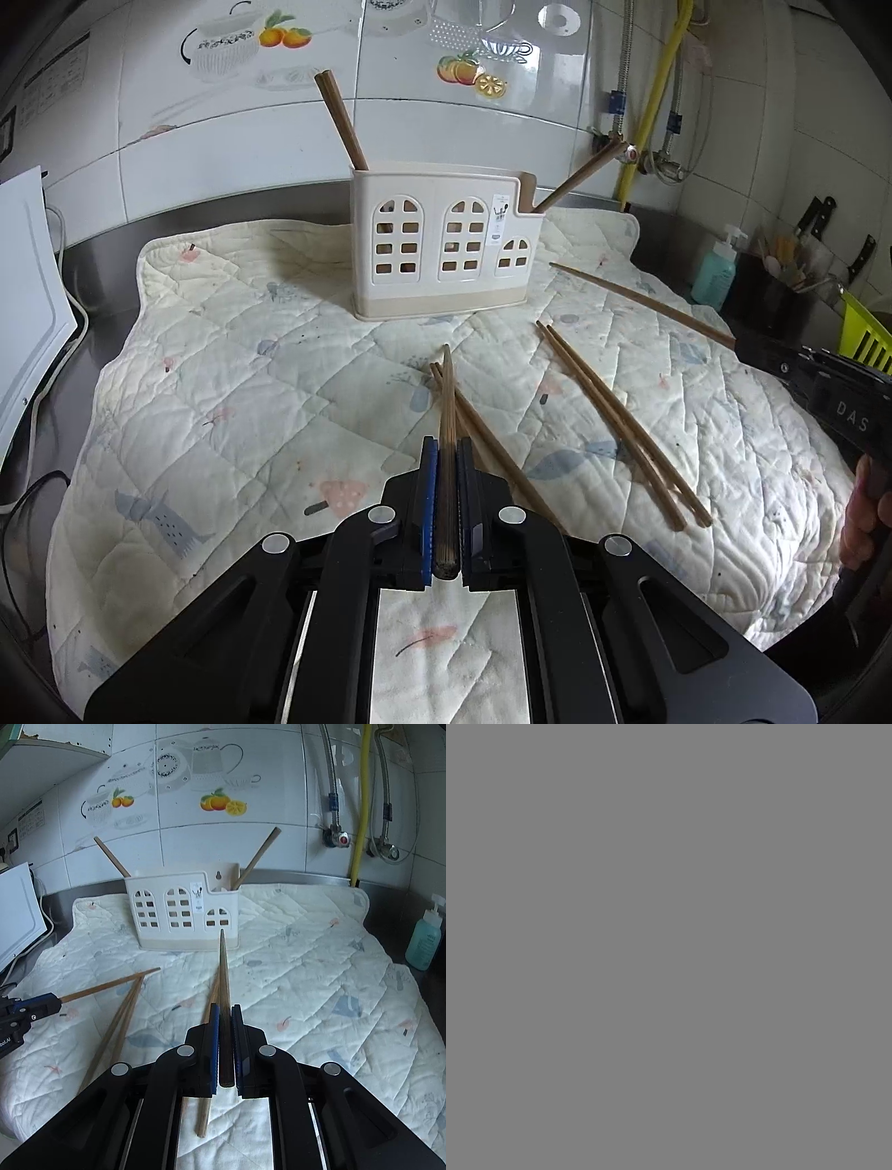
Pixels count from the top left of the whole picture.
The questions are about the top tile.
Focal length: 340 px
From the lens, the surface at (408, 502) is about 8.5cm away.
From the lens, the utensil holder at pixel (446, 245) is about 30.2cm away.
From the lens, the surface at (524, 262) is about 35.4cm away.
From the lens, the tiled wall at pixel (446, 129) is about 37.9cm away.
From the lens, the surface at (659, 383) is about 28.8cm away.
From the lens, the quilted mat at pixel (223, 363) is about 25.2cm away.
